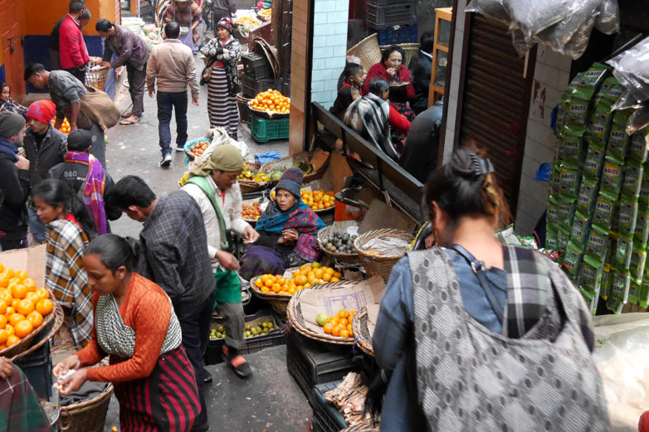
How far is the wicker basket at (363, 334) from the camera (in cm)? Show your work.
Endpoints: (365, 306), (362, 351)
Physical size ≈ 30.3 cm
Size in the image = √((365 − 362)² + (351 − 306)²) = 45 px
Focal length ≈ 750 px
Depth = focal length × physical size / size in the image = 750 × 30.3 / 45 = 505.0 cm
